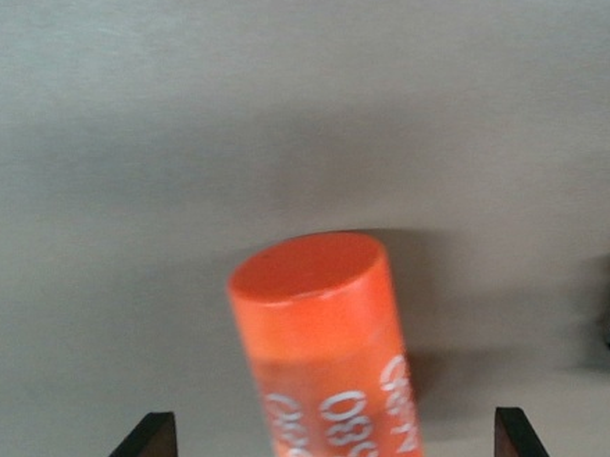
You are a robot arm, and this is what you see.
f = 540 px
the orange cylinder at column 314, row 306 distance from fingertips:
4.6 centimeters.
